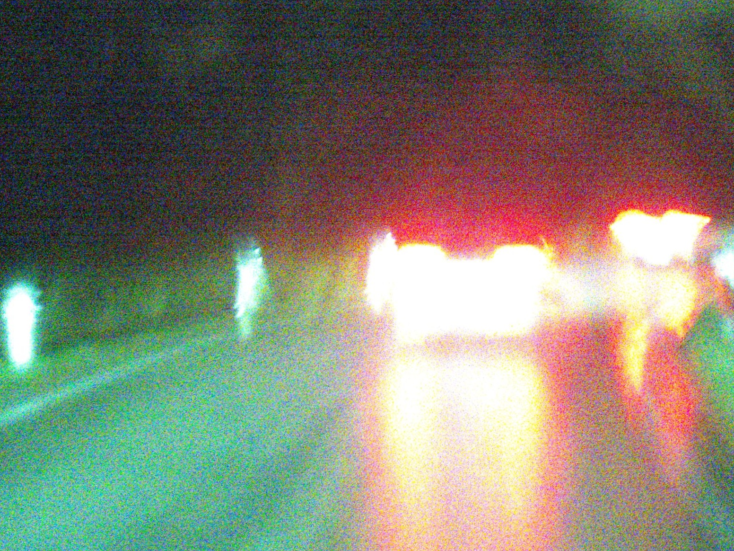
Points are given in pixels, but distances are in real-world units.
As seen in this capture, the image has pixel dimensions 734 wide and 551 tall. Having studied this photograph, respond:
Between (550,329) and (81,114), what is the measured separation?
1857cm

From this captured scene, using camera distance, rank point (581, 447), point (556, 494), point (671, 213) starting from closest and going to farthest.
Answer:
1. point (556, 494)
2. point (581, 447)
3. point (671, 213)

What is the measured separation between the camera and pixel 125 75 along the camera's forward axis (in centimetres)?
2992

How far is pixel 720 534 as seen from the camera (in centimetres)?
825

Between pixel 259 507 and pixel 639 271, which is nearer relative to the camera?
pixel 259 507

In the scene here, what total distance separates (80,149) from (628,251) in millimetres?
17030

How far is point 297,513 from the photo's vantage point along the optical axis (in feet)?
27.2

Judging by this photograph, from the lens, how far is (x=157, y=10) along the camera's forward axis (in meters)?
28.9

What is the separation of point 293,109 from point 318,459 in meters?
32.2

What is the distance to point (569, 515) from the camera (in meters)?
8.61

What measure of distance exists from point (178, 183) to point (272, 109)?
9.47 m

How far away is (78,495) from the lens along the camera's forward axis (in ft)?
29.3

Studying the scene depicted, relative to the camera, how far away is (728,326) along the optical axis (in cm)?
2054

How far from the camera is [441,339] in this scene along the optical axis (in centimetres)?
1846

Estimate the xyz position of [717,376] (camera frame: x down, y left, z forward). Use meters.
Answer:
(0.95, -3.32, 15.41)

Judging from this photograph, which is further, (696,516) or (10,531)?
(696,516)

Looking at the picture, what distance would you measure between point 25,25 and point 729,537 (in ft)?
59.7

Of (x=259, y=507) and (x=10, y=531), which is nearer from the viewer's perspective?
(x=10, y=531)

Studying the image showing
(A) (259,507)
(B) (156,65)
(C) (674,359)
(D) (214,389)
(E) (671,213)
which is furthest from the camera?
(E) (671,213)

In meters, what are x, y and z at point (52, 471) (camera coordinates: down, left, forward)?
(1.17, 1.89, 9.73)

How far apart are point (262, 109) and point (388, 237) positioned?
8.34 metres

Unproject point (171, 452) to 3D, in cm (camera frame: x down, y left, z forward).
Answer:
(115, 128, 1060)

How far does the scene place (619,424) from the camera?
41.4 feet
